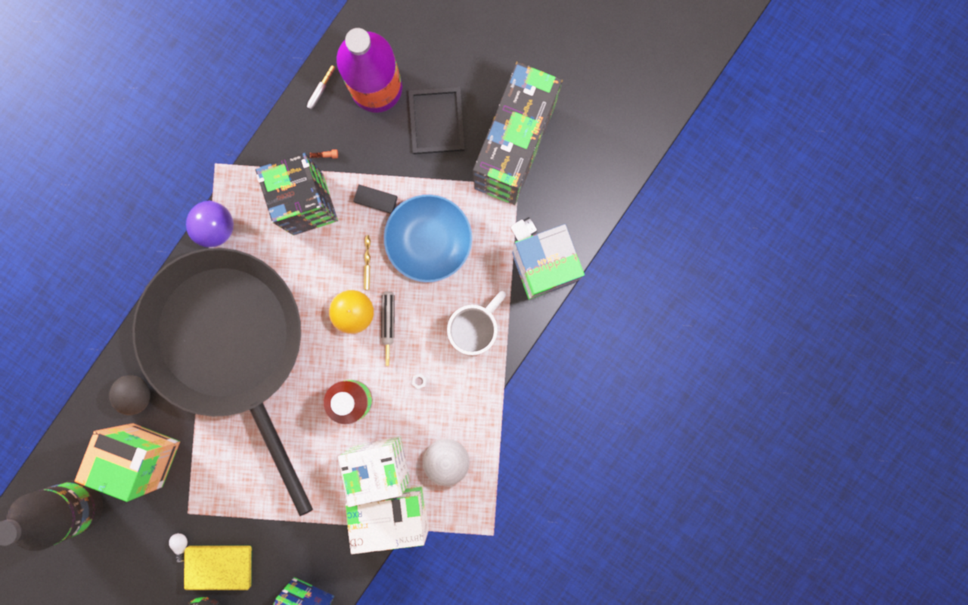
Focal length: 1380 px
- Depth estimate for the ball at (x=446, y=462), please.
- Maybe 1.93m.
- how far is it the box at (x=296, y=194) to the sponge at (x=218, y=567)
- Roughly 0.56m in a straight line.
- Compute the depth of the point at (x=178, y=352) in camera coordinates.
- 2.00m, roughly.
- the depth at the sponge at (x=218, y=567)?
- 1.96m from the camera.
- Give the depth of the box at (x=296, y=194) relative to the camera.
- The camera is 1.80m from the box at (x=296, y=194).
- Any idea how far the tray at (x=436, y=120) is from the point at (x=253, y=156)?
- Estimated: 0.27m.
